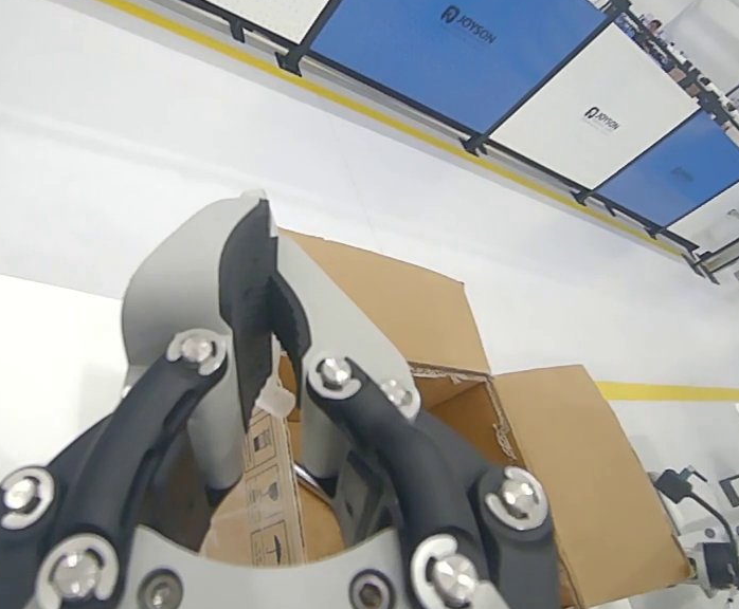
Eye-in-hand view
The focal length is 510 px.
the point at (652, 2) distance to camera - 4.81 meters
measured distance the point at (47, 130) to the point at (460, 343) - 1.34 meters
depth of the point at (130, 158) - 1.43 meters
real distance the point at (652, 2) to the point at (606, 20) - 2.89 meters
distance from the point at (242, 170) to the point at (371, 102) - 1.24 meters
